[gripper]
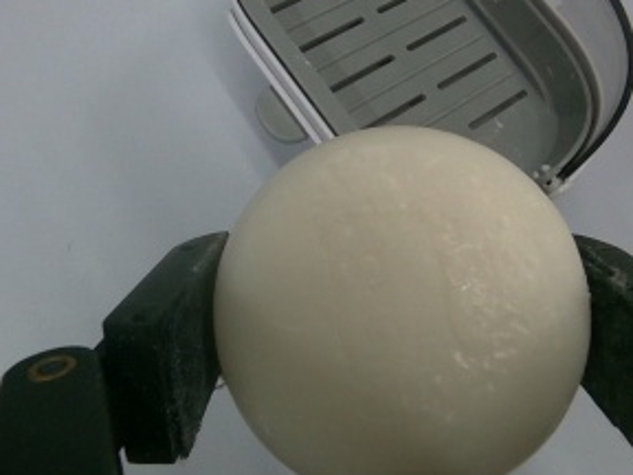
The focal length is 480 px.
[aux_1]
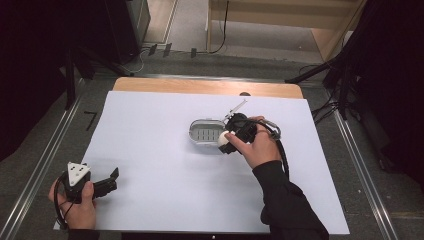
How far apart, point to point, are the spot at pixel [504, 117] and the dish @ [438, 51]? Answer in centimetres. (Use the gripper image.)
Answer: roughly 3.1 cm
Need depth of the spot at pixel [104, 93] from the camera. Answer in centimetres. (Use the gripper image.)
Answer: roughly 20.5 cm
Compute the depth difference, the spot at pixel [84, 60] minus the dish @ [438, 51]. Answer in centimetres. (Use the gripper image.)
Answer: roughly 5.2 cm
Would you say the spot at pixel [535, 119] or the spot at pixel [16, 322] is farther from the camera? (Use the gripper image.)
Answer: the spot at pixel [16, 322]
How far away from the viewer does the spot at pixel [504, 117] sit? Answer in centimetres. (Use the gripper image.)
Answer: roughly 15.2 cm
